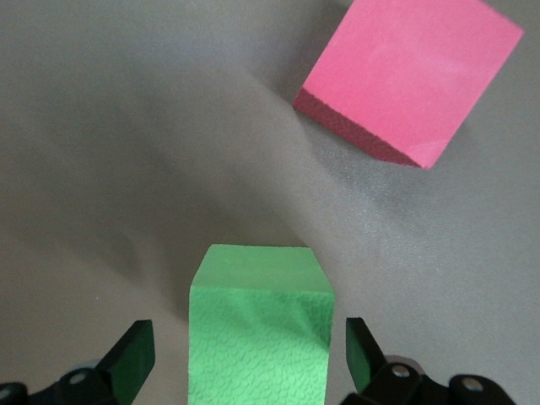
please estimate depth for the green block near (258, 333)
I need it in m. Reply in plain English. 0.138 m, roughly.
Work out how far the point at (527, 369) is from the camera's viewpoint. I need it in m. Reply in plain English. Looks like 0.207 m.
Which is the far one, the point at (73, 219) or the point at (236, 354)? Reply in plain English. The point at (73, 219) lies farther out.
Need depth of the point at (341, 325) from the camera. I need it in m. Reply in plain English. Somewhere near 0.202 m.
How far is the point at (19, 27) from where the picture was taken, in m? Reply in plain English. About 0.174 m.
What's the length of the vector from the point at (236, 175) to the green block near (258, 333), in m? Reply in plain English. Approximately 0.087 m.
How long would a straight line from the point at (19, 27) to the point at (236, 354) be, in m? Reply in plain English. approx 0.202 m
